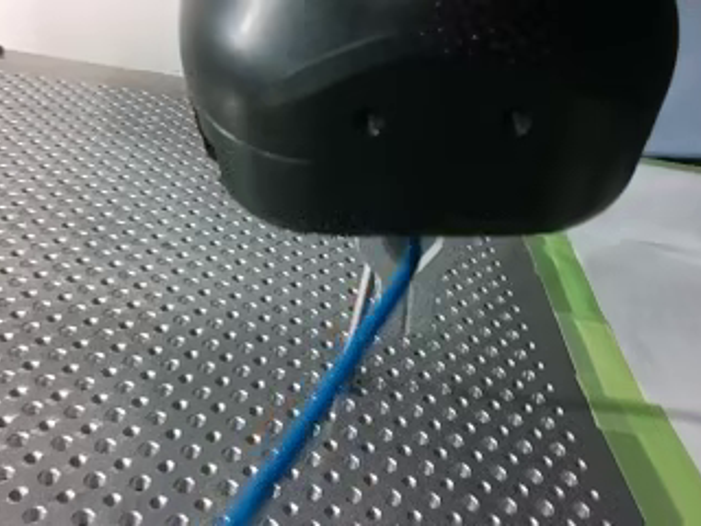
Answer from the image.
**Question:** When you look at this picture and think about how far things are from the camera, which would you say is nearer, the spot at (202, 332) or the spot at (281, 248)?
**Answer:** The spot at (202, 332) is closer.

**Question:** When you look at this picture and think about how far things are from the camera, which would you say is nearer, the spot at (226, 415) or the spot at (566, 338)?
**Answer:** The spot at (226, 415) is closer.

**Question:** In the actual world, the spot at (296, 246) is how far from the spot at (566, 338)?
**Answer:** roughly 0.21 metres

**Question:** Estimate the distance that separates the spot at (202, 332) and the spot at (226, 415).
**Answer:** Best guess: 0.07 metres.

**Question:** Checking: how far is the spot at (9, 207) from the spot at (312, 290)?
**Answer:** About 0.22 metres apart.

